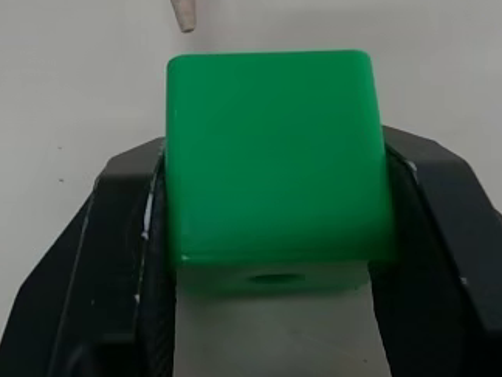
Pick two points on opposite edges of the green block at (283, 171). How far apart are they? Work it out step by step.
Physical size ≈ 2.7 cm
Edges: (167, 177), (385, 166)
Apparent size = √((385 − 167)² + (177 − 166)²) = 218 px
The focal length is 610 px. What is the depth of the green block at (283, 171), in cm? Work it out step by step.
Depth = focal length × physical size ÷ apparent size = 610 × 2.7 ÷ 218 = 7.6 cm
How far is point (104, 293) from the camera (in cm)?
6.1
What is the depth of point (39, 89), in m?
0.11
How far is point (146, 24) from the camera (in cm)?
11.8
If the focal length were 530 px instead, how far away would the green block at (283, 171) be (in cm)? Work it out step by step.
Depth = focal length × physical size ÷ apparent size = 530 × 2.7 ÷ 218 = 6.6 cm
